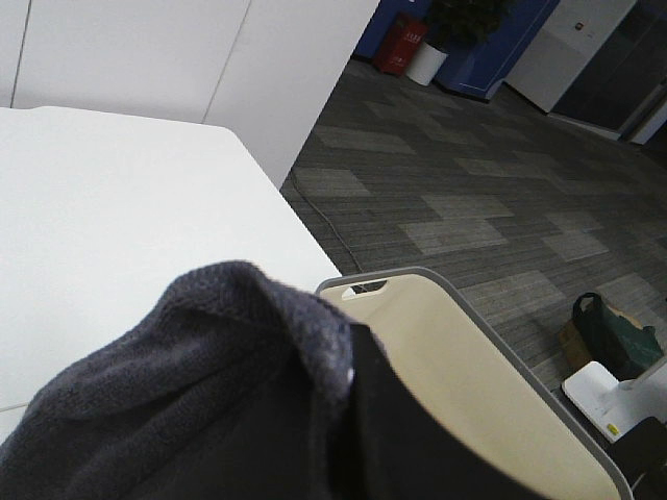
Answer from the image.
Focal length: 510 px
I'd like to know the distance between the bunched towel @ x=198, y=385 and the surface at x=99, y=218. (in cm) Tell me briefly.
76.0 cm

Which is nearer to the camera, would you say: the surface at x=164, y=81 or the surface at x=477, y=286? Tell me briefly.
The surface at x=164, y=81, it seems.

